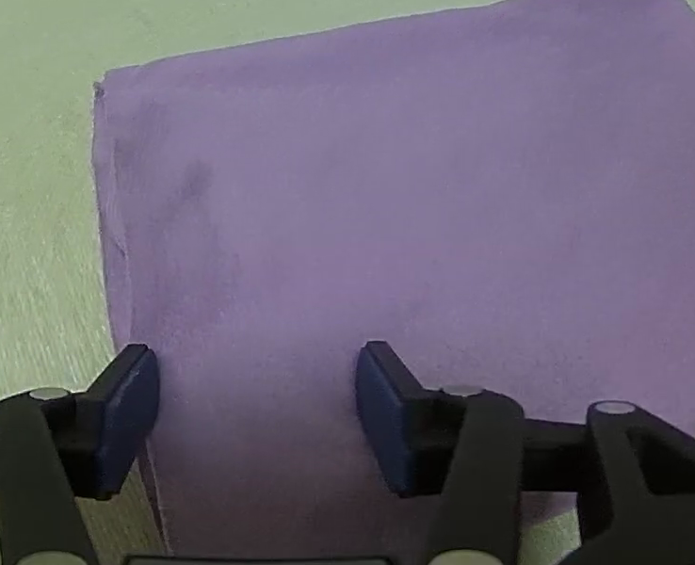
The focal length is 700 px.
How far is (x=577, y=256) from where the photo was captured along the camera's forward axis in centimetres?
20.1

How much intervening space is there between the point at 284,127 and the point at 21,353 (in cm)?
11.0

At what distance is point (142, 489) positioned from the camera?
15.0 centimetres

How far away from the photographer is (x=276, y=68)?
24.3 cm

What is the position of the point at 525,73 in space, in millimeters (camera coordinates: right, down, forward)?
(67, -75, 244)

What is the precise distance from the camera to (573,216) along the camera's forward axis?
210 mm

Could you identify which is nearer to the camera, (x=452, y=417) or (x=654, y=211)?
(x=452, y=417)

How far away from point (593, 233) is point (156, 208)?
0.133m

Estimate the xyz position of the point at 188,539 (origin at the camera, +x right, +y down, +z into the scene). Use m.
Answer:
(-0.032, 0.056, 0.141)

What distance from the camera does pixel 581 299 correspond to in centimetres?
19.2

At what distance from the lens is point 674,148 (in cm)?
22.7

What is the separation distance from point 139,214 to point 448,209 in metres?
0.093

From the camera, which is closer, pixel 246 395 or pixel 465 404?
pixel 465 404

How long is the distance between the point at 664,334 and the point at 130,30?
0.243 metres

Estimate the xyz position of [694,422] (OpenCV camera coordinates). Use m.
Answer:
(0.095, 0.040, 0.173)

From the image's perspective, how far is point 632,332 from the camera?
0.187m

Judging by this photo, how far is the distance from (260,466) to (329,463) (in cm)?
1.5

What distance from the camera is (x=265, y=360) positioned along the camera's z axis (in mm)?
169

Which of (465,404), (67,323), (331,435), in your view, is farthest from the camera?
(67,323)

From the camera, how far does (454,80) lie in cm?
24.1

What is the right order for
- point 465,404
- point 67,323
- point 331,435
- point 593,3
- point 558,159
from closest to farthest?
point 465,404 < point 331,435 < point 67,323 < point 558,159 < point 593,3

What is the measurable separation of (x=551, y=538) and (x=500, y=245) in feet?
0.285

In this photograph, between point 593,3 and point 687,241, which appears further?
point 593,3
